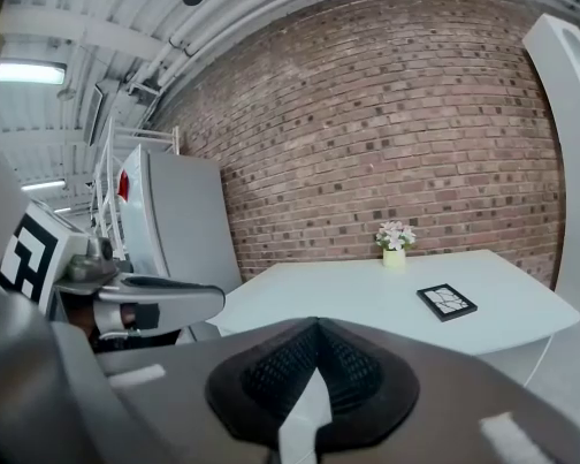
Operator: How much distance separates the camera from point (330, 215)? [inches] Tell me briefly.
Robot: It's about 35.6 in away.
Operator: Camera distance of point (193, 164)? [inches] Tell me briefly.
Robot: The depth is 38.2 in.
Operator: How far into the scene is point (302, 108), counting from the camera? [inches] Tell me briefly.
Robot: Around 33.9 in.
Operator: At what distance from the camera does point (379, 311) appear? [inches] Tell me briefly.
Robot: The depth is 16.3 in.
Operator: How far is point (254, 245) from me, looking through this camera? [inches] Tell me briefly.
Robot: 47.3 in from the camera.
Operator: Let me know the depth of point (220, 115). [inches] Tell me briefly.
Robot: Its depth is about 45.7 in.
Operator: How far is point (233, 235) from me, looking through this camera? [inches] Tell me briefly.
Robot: The depth is 50.8 in.
